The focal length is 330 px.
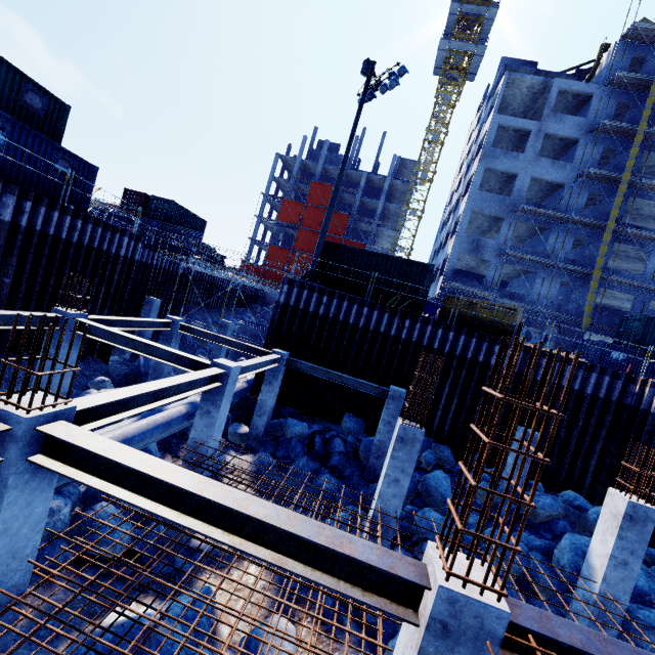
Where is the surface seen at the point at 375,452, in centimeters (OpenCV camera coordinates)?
(186, 489, 1277)

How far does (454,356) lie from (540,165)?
81.4 feet

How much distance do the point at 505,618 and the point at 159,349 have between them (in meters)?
8.97

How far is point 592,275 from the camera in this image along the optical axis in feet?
90.4

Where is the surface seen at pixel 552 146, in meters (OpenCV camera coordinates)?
(21.36, -17.18, 31.14)

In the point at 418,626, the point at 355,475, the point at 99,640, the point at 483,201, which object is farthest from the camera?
the point at 483,201

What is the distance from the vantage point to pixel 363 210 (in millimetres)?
59312

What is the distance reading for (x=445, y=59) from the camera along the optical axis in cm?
4050

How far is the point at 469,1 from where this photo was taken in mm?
40500

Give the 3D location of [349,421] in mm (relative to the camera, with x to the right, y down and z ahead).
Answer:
(980, 4171, 14586)

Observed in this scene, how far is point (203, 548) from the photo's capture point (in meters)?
8.93

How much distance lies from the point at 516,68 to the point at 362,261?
108 ft

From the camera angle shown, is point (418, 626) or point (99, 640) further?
point (99, 640)

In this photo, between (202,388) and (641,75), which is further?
(641,75)

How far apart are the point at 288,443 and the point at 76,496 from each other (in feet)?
23.3

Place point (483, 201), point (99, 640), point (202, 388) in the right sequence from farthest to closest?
1. point (483, 201)
2. point (202, 388)
3. point (99, 640)

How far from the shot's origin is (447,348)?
14.7 metres

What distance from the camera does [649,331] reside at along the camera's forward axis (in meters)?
23.0

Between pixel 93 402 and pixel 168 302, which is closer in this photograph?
pixel 93 402

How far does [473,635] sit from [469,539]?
9252mm

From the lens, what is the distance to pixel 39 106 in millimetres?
15289

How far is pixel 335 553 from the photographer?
3.24 meters

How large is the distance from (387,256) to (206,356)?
17120mm
